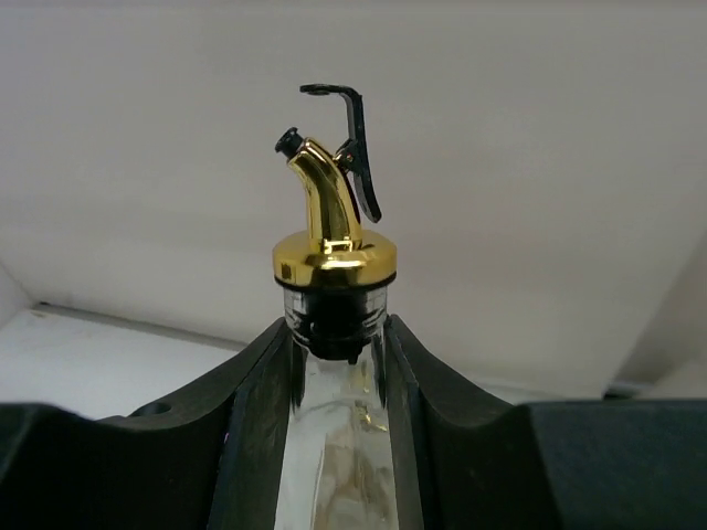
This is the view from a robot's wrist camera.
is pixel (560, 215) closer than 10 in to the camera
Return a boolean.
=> False
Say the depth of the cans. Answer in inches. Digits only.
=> Not in frame.
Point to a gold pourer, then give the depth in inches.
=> (329, 221), 4.9 in
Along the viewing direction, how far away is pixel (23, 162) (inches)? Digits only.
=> 25.1
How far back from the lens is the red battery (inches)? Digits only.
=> Not found.
